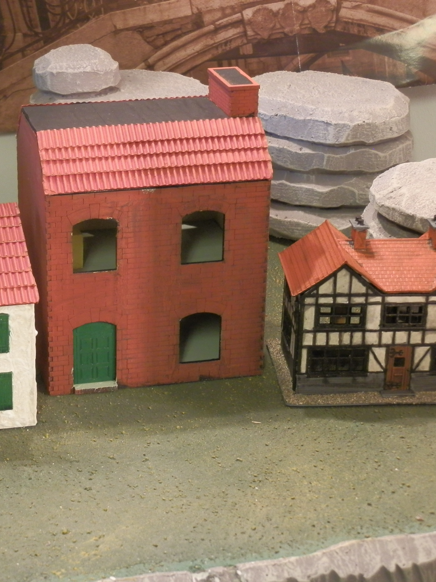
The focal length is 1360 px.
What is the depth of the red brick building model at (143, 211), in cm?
80.9
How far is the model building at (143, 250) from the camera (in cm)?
80.9
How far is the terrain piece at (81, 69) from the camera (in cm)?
101.3
